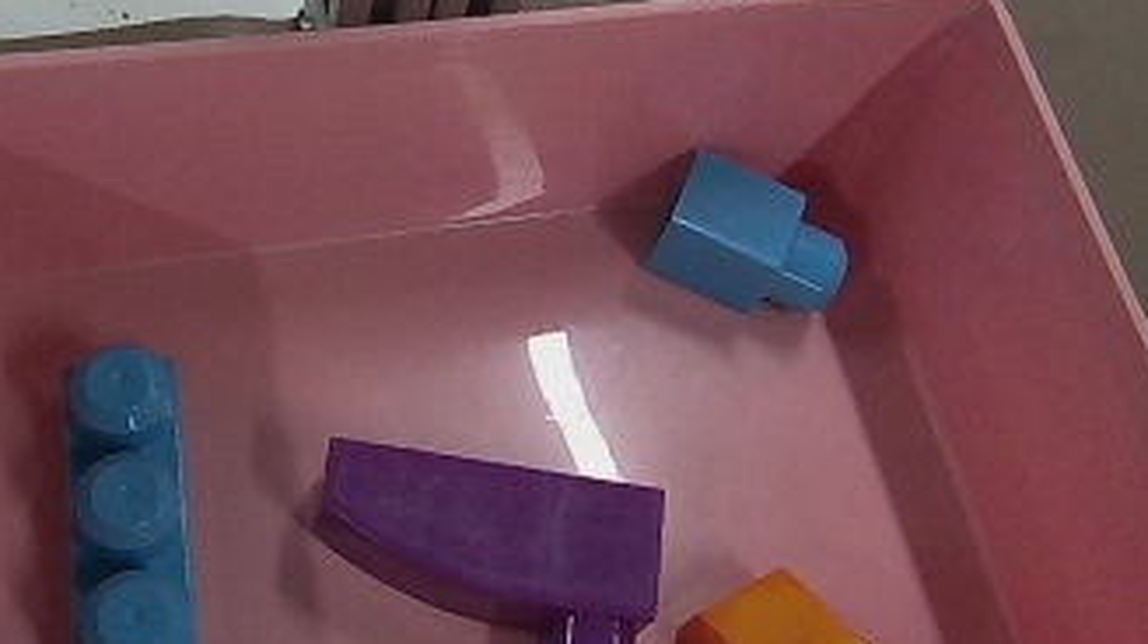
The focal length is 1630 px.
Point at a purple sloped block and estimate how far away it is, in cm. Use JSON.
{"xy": [495, 544], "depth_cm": 44.2}
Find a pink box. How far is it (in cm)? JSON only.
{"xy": [376, 232], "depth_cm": 51.7}
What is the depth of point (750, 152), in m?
0.534
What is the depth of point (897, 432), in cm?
52.2
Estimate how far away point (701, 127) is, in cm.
51.3
